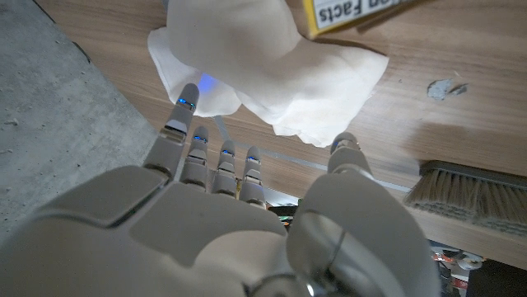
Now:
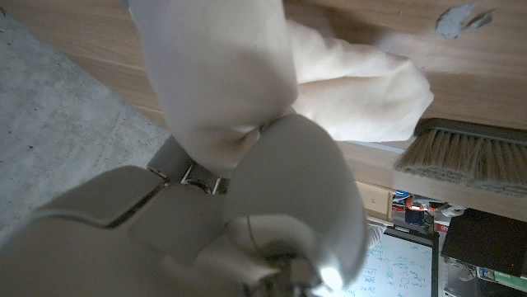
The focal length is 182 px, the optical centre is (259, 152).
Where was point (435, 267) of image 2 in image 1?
out of view
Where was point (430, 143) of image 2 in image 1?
[434, 181]
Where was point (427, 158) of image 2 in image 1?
[433, 194]
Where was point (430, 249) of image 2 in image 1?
out of view
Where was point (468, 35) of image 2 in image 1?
[451, 98]
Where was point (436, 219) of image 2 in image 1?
[453, 272]
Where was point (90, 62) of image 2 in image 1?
[141, 99]
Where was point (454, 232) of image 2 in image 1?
[473, 289]
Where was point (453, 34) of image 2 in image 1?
[440, 97]
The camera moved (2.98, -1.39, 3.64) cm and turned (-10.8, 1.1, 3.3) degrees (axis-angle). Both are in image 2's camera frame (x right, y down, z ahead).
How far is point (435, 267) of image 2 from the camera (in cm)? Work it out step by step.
Same point in image 1: out of view, so can't triangulate
Depth ≈ 171.7 cm
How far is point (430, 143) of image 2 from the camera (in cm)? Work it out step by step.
Same point in image 1: (434, 181)
Lens distortion: small
With the camera's turn undone = (434, 181) rotated by (10.8, -1.1, -3.3) degrees = (427, 137)
Disparity in y = 137 - 143 = -6 px, too small to triangulate
Depth ≈ 20.5 cm
